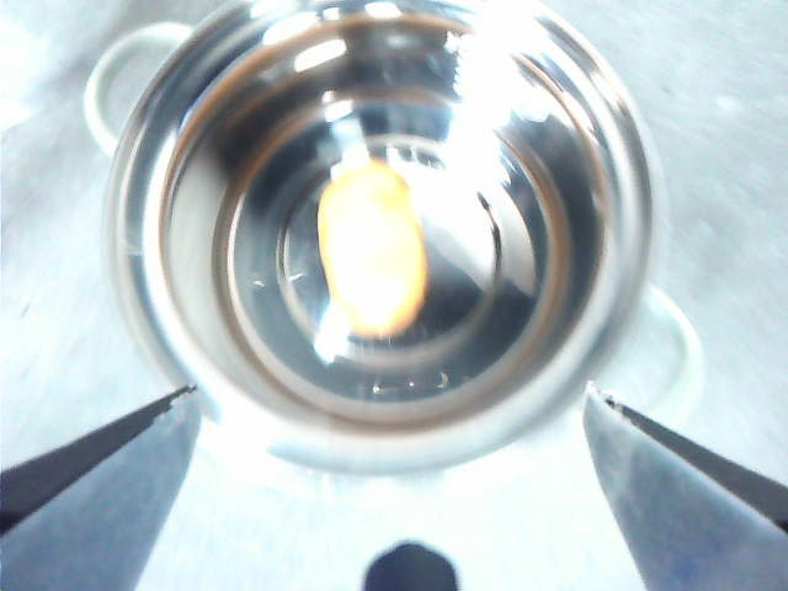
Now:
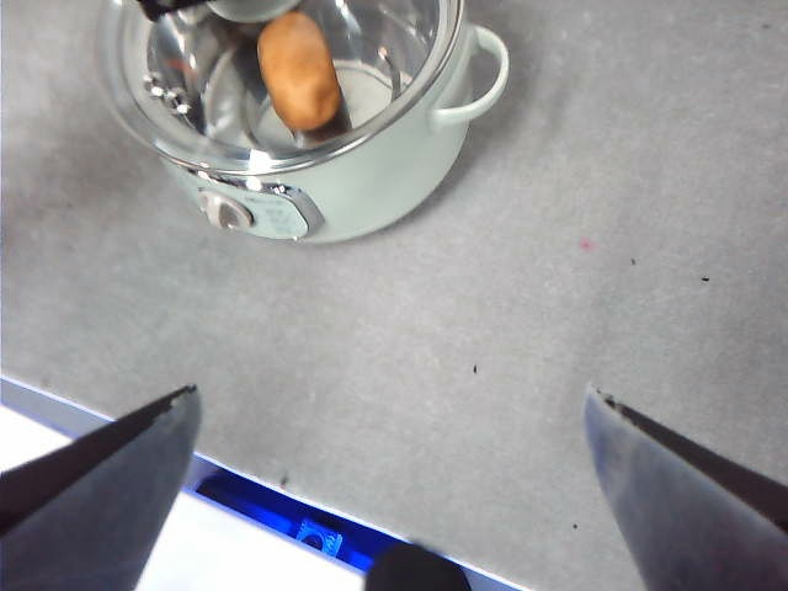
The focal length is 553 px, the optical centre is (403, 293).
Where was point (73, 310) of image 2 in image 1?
hidden
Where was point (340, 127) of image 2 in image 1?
[421, 323]
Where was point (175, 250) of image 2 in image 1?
hidden
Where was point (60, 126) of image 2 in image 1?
[17, 178]
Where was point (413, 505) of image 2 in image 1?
out of view
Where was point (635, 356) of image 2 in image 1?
out of view
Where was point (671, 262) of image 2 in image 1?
out of view
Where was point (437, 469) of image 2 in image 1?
out of view
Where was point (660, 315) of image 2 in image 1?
out of view
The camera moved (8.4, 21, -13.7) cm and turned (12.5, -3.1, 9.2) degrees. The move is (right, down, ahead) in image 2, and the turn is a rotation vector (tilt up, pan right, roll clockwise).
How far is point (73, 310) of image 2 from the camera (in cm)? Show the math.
Same point in image 1: hidden, so can't triangulate
Depth ≈ 47.5 cm
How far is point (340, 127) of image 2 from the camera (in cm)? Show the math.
Same point in image 1: (421, 323)
Lens distortion: small
Corrected for the turn = (421, 323) rotated by (-12.5, 3.1, -9.2) degrees = (467, 441)
Parallax in y = 441 - 127 = 314 px
Pixels from centre = 441 - 293 = 148 px
Depth = (focal length · move down - pixels from centre · move ahead) / parallax = (553 · 21 - 148 · (-13.7)) / 314 = (11613 - (-2027.6)) / 314 = 13640.6 / 314 = 43.4 cm
